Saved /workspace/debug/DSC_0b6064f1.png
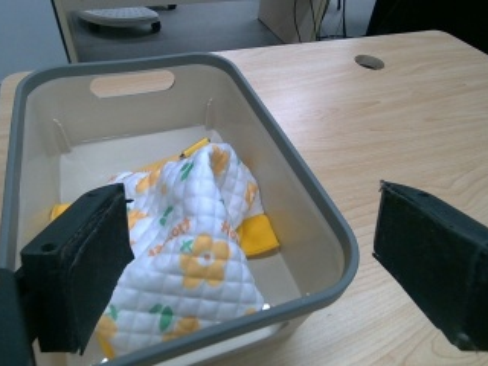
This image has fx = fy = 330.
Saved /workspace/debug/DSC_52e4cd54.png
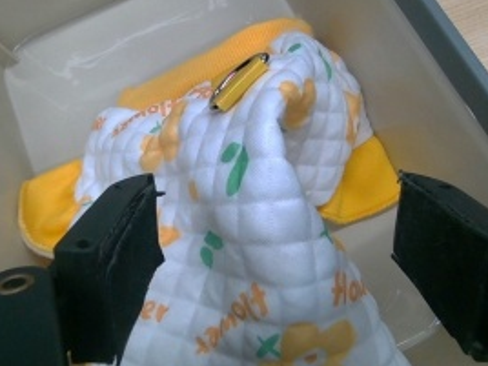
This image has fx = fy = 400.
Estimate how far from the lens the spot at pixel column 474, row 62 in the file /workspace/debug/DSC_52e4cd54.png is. ~12.6cm
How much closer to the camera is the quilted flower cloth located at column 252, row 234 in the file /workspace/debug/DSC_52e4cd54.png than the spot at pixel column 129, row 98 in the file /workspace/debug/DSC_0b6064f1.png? 22.3cm
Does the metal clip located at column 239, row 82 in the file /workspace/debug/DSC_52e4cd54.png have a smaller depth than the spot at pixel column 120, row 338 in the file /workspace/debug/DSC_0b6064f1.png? Yes
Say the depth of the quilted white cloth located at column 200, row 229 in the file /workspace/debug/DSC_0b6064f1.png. ~18.1cm
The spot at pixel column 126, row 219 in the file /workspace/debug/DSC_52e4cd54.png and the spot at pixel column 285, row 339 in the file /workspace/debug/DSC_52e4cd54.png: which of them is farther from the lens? The spot at pixel column 285, row 339 in the file /workspace/debug/DSC_52e4cd54.png
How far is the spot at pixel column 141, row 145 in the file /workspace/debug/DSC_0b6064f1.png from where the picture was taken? ~35.1cm
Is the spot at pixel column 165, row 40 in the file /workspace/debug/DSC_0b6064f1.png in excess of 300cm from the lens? No
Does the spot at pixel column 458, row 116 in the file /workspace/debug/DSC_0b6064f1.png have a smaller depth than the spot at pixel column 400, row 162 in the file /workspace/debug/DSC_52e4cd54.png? No
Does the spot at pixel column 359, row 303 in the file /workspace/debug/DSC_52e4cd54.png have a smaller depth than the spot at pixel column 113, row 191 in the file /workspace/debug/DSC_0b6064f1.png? No
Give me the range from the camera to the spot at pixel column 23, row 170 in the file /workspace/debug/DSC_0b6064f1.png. ~21.5cm
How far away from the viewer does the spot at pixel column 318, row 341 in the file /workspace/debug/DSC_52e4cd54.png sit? ~10.7cm
